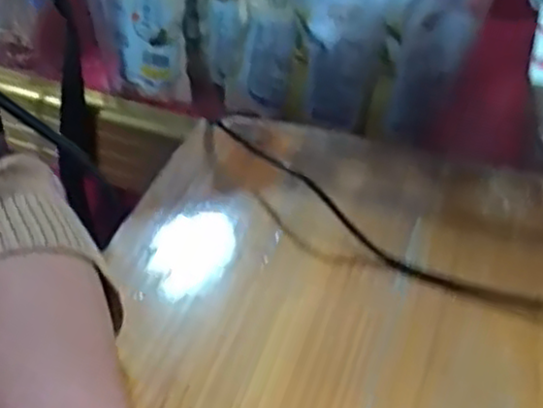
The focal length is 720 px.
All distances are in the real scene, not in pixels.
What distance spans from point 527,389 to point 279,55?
0.870ft

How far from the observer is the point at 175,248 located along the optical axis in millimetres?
361

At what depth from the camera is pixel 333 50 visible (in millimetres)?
459

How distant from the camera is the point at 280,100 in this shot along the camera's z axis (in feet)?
1.65

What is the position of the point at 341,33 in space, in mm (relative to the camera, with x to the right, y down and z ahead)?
(43, -107, 458)

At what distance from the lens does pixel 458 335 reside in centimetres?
32.2

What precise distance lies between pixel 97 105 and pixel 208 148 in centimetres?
12.1

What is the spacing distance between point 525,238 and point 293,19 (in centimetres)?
19.1

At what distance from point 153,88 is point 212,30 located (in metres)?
0.07

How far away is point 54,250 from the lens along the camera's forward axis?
25.7 centimetres

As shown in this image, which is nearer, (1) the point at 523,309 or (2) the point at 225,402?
(2) the point at 225,402

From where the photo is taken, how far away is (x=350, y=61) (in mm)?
459

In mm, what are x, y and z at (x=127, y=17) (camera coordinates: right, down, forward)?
(-100, -129, 491)

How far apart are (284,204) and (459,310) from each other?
0.333 feet

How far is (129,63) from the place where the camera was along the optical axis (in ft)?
1.71

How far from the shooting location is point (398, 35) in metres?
0.44

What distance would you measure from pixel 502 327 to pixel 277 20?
238 mm

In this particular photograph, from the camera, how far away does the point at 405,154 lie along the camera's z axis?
424mm

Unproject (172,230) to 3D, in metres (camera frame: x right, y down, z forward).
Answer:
(-0.051, 0.014, 0.368)

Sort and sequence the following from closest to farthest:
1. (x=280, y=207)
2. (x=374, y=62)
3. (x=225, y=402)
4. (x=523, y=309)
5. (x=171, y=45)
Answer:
(x=225, y=402) < (x=523, y=309) < (x=280, y=207) < (x=374, y=62) < (x=171, y=45)

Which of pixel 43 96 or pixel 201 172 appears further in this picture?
pixel 43 96

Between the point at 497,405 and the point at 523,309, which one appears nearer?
the point at 497,405

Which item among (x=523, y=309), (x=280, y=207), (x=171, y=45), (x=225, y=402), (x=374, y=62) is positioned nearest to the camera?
(x=225, y=402)
